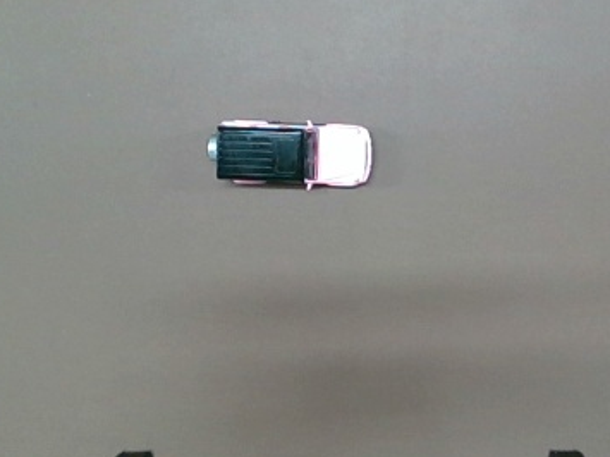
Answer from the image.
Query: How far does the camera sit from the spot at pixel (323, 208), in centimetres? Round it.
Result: Estimated at 58 centimetres.
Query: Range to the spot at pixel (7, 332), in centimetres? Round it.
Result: I'd say 64 centimetres.
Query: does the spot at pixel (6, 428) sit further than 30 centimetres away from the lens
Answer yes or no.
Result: yes
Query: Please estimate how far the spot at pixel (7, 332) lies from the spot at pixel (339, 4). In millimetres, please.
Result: roughly 415 millimetres
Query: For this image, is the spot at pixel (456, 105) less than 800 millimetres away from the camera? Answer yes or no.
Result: yes
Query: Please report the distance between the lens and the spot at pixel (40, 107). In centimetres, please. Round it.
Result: 60 centimetres from the camera.
